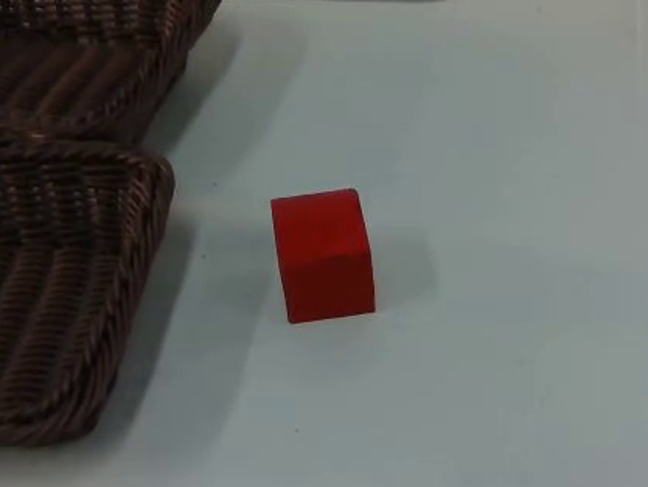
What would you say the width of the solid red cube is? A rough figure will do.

about 5 centimeters

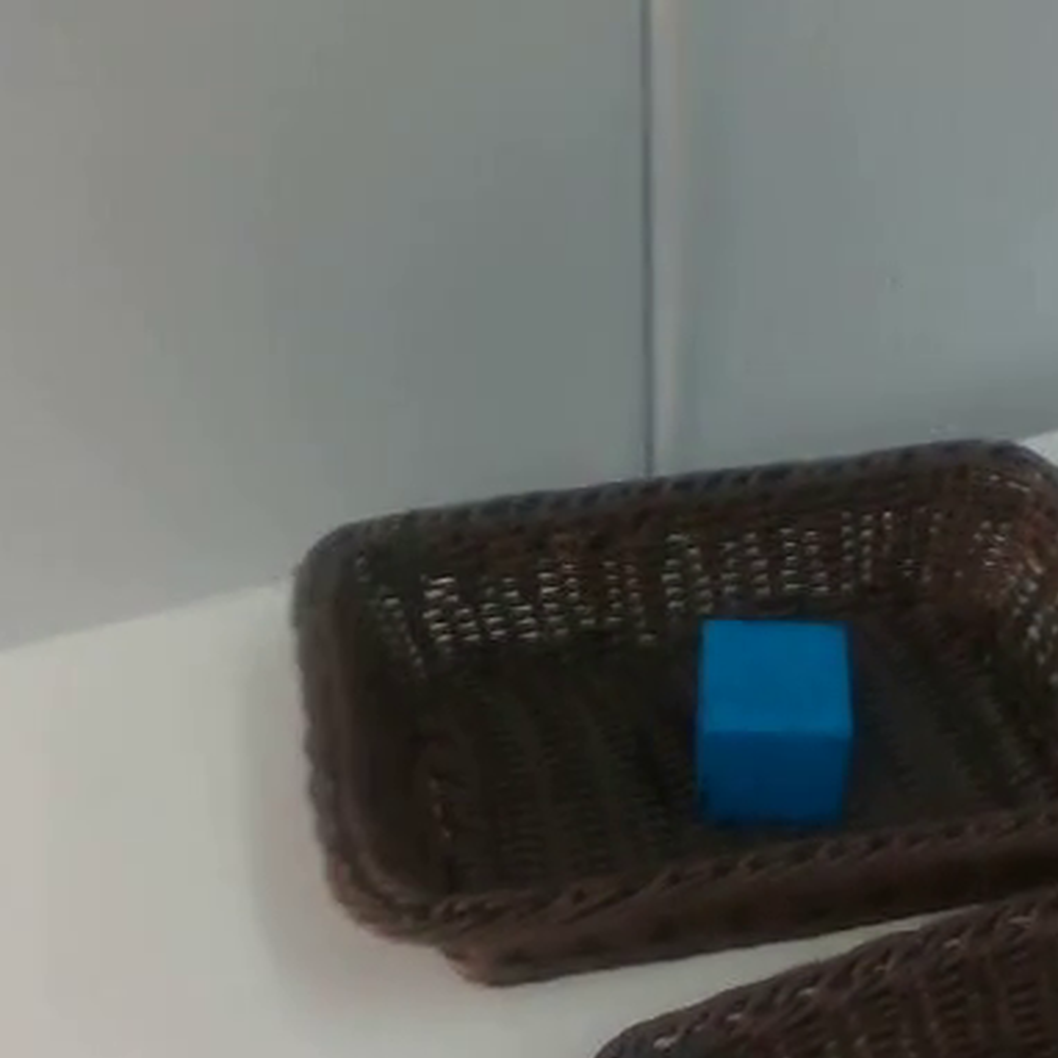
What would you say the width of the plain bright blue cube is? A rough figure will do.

about 5 centimeters

